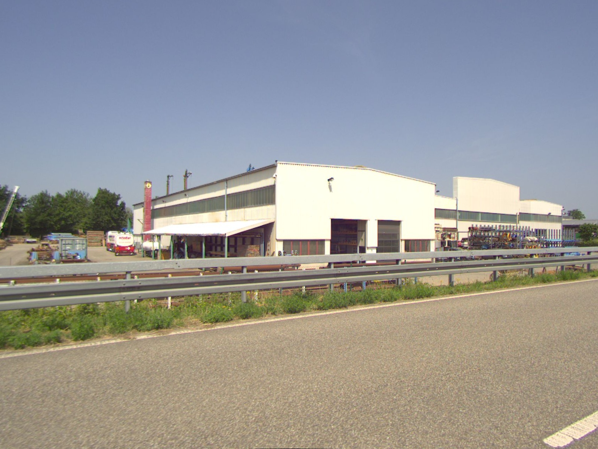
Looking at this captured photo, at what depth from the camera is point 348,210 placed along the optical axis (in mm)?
33344

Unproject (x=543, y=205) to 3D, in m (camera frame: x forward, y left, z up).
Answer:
(77.78, -50.97, 3.71)

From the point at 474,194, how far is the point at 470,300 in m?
61.5

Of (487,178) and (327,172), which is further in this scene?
(487,178)

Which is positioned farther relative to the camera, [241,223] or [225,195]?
[225,195]

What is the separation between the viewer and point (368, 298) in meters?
7.27

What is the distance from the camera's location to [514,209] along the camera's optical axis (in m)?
70.4

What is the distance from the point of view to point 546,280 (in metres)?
10.2

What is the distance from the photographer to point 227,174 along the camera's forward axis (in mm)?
35976

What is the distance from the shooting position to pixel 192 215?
44107mm

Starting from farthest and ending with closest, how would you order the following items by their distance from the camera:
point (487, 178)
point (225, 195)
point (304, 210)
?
point (487, 178) → point (225, 195) → point (304, 210)

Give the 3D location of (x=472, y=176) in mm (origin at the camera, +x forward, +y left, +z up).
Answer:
(62097, -29069, 7788)

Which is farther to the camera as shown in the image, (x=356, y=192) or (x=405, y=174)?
(x=405, y=174)

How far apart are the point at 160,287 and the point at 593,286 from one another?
10228 millimetres

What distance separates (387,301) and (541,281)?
18.9 feet

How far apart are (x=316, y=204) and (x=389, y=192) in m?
9.23

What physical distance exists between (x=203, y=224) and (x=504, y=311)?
29959mm

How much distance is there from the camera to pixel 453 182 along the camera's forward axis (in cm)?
5937

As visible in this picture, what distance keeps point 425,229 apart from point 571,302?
1321 inches

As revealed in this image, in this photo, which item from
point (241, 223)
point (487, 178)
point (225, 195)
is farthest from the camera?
point (487, 178)

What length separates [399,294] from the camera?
7.74 metres

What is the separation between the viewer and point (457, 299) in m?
7.37

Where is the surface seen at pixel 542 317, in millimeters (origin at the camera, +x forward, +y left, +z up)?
(6090, -3986, -1458)
